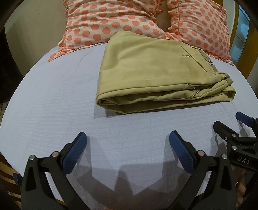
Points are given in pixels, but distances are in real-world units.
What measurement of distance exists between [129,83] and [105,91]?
30 millimetres

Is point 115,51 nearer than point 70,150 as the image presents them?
No

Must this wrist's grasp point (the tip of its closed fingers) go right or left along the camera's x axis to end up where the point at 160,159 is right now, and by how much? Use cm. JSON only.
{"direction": "right", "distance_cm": 3.7}

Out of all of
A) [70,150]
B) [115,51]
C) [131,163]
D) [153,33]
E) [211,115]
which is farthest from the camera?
[153,33]

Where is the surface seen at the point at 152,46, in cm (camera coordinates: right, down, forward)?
(5.9, -14.7, 21.0)

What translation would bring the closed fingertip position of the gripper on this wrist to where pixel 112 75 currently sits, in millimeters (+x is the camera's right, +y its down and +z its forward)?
(-24, -82, 18)

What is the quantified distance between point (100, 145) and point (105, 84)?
7.7 cm

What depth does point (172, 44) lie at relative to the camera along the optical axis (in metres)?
0.231

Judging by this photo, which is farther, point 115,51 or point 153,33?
point 153,33

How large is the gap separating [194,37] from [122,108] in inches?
16.75

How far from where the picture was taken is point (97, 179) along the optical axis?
85 mm

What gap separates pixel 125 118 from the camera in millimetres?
131

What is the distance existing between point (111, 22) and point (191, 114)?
362 millimetres

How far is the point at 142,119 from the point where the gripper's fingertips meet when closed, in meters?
0.025

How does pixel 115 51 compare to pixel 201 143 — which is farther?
pixel 115 51

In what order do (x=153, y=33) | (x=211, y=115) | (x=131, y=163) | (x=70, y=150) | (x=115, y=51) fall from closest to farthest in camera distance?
(x=70, y=150) < (x=131, y=163) < (x=211, y=115) < (x=115, y=51) < (x=153, y=33)

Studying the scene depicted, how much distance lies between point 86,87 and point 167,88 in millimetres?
134

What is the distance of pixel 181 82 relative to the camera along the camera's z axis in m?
0.120

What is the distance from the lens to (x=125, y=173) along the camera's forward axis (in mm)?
90

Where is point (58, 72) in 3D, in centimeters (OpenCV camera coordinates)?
(-18.2, -8.5, 20.3)

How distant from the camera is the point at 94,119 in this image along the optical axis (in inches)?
5.13

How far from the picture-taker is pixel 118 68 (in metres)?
0.168

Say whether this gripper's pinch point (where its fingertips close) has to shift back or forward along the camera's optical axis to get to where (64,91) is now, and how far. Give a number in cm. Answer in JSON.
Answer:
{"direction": "forward", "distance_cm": 3.2}

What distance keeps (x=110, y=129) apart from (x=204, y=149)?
0.438ft

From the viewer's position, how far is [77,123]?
126mm

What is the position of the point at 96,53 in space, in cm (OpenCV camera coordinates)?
(-9.1, -14.8, 24.6)

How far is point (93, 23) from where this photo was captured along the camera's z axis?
24.6 cm
